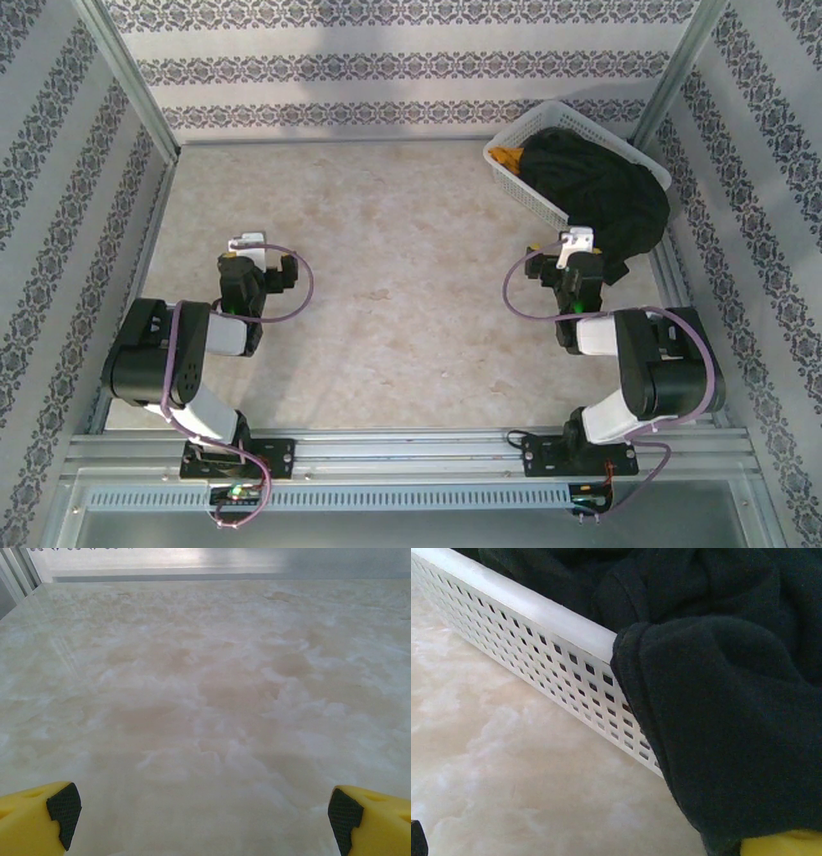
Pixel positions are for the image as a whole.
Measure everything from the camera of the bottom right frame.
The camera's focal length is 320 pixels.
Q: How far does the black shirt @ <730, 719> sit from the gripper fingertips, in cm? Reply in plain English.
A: The straight-line distance between the gripper tips and the black shirt @ <730, 719> is 5.2 cm.
